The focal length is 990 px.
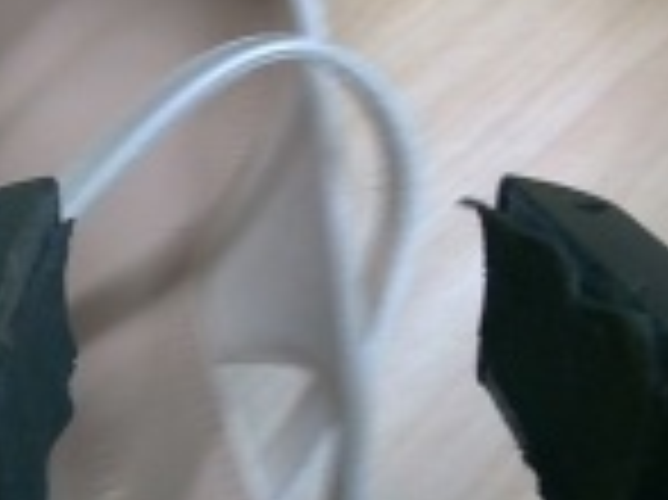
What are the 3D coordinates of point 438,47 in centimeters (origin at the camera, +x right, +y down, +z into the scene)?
(2.1, -4.3, 21.7)

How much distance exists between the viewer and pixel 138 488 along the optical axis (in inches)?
7.37

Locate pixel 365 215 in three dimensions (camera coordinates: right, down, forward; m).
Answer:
(0.006, -0.007, 0.209)

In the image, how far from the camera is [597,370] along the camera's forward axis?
90 millimetres

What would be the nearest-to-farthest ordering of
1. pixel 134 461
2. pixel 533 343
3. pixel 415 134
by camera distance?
pixel 533 343
pixel 134 461
pixel 415 134

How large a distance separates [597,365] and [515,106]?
5.47 inches

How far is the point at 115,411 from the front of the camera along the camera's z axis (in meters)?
0.19

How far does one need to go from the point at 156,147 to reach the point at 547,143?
0.09 meters

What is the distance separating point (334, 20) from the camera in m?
0.21

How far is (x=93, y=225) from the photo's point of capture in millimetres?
189

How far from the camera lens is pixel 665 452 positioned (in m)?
0.08

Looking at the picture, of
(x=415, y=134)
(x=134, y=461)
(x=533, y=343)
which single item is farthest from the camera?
(x=415, y=134)

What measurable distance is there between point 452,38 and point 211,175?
0.06 metres

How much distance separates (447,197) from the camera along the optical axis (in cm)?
21.5

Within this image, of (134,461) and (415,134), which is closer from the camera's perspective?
(134,461)

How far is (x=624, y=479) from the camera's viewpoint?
0.278ft

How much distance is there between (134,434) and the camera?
189 millimetres

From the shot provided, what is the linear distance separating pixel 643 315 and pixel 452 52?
0.14 meters

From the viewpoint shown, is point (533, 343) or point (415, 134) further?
point (415, 134)

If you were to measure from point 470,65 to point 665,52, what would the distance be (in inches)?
1.90

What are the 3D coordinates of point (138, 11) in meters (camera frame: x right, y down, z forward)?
(-0.040, -0.048, 0.196)

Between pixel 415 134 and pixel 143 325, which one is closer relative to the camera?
pixel 143 325
